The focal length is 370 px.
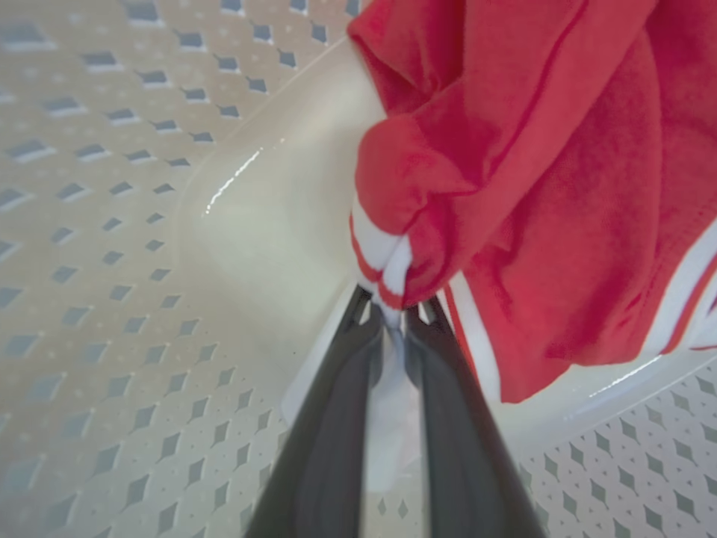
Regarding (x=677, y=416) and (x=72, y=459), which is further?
(x=677, y=416)

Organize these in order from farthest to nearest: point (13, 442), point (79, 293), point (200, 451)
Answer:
point (200, 451) → point (79, 293) → point (13, 442)

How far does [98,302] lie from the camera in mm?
111

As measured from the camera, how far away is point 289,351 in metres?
0.151

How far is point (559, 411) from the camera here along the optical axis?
0.148 meters

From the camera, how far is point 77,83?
0.245ft

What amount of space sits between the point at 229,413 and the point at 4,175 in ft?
0.343

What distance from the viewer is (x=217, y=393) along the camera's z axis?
0.468 ft

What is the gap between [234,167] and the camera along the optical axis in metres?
0.124

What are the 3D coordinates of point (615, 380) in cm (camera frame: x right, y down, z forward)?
(10.7, 4.6, 14.3)

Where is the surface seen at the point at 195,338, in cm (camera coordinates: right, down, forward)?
(-6.0, 2.6, 13.8)

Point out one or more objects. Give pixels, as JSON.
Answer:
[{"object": "clothing", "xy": [576, 186]}]

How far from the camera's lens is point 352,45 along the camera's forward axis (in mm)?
114

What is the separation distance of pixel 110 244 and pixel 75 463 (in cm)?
6.0

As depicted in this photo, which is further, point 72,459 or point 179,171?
point 179,171

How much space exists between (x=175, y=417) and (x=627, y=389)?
0.170m

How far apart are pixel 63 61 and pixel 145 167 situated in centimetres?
3.9

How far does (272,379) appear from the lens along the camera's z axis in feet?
0.507
